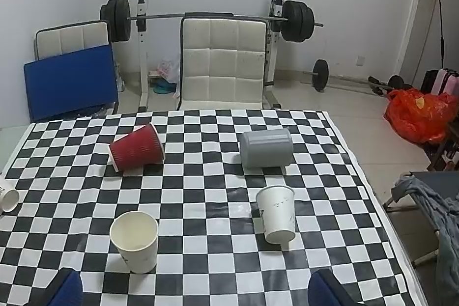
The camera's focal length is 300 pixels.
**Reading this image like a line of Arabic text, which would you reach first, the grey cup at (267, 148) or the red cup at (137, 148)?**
the grey cup

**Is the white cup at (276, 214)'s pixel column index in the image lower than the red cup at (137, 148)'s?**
no

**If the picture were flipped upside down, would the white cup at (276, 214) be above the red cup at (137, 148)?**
yes

